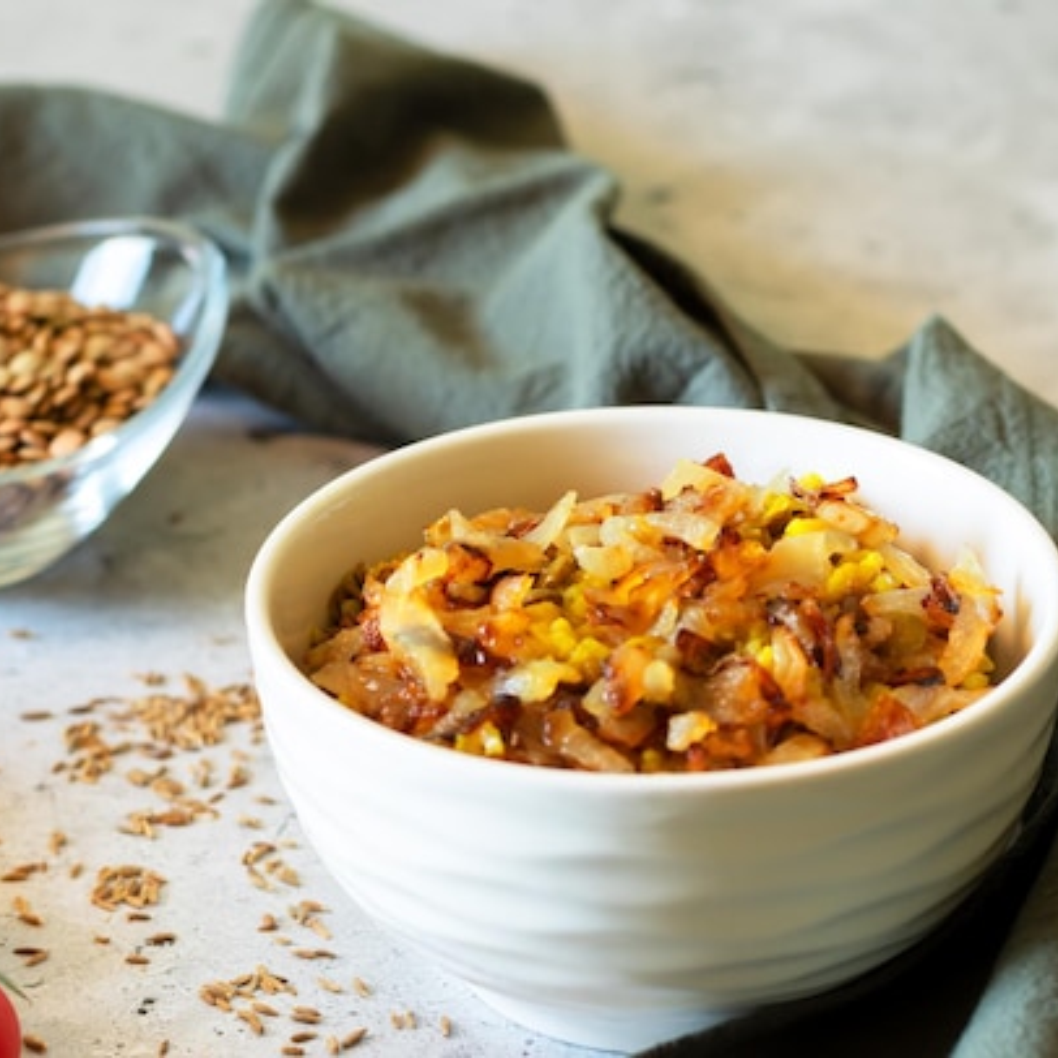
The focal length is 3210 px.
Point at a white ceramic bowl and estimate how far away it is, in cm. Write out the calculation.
Pixel: (652, 845)
Endpoints: (269, 736), (1043, 751)
Size in pixels = √((1043 - 269)² + (751 - 736)²) = 774 px
Physical size ≈ 12.0 cm
Depth = focal length × physical size / size in pixels = 3210 × 12.0 / 774 = 49.8 cm
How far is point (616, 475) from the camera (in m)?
0.580
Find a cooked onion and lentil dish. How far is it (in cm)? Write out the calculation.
Pixel: (660, 629)
Endpoints: (316, 639), (999, 618)
Size in pixels = √((999 - 316)² + (639 - 618)²) = 683 px
Physical size ≈ 11.1 cm
Depth = focal length × physical size / size in pixels = 3210 × 11.1 / 683 = 52.2 cm
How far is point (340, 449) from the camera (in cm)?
73.9
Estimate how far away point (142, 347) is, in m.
0.714
